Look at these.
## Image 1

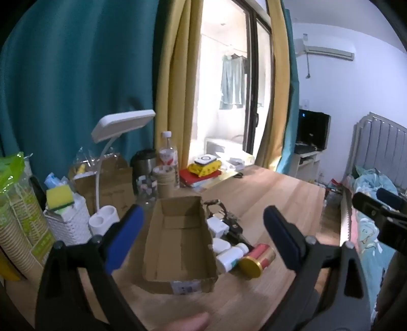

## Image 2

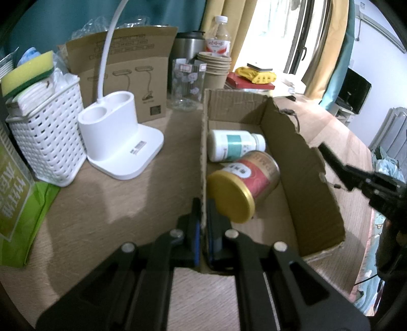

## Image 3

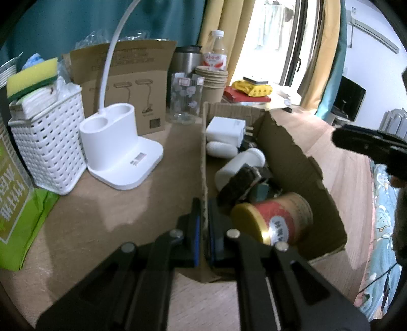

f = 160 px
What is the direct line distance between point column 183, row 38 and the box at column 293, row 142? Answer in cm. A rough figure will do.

35 centimetres

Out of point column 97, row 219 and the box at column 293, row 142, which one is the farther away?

the box at column 293, row 142

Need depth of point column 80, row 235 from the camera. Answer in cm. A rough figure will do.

12 centimetres

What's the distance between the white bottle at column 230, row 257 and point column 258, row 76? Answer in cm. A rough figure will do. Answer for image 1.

140 centimetres

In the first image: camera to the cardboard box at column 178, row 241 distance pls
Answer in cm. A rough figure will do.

35 centimetres

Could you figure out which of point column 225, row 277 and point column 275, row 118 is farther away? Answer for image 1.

point column 275, row 118

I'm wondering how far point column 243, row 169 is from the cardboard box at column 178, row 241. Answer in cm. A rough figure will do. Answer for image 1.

55 centimetres

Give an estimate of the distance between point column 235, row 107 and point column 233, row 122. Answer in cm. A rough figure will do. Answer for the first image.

23 centimetres

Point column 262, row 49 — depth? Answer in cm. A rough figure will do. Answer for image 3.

141 centimetres

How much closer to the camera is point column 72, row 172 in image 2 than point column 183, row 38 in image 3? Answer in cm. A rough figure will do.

14 centimetres

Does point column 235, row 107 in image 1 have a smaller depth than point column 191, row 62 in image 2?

nope

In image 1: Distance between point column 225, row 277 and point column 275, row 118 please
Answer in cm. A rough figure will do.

124 centimetres

